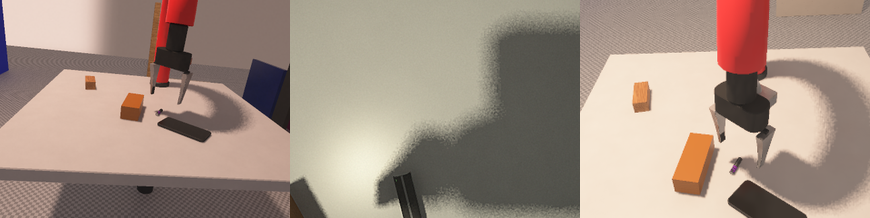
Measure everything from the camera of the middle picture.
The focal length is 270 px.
Question: Report the depth value at the spot at x=535, y=85. Measure in inches. A rough figure will do.
Answer: 6 inches.

Question: Give the depth of the battery seen at x=411, y=212 relative to the camera. Measure in inches. A rough figure will do.
Answer: 6 inches.

Question: Tell me how far into the scene the spot at x=508, y=91 sits, measured from the camera. Measure in inches. A rough figure will do.
Answer: 6 inches.

Question: Looking at this photo, what's the depth of the spot at x=572, y=132? Measure in inches. A rough figure will do.
Answer: 6 inches.

Question: What's the distance from my viewpoint to the spot at x=527, y=107? Measure in inches. A rough figure will do.
Answer: 6 inches.

